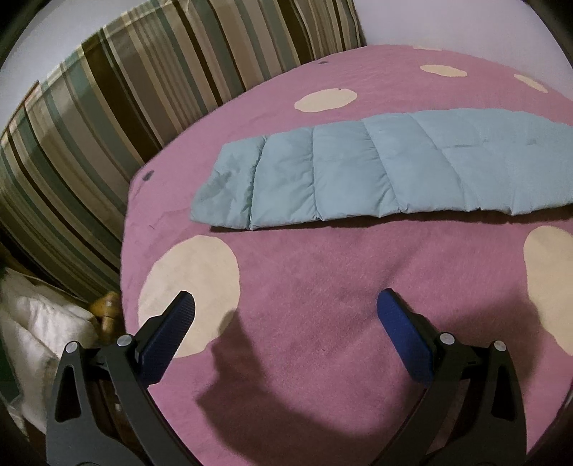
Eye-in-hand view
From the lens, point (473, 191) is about 10.4 centimetres away.
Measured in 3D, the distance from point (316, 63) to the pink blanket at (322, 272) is 69.1 centimetres.
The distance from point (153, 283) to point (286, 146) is 17.6 centimetres.
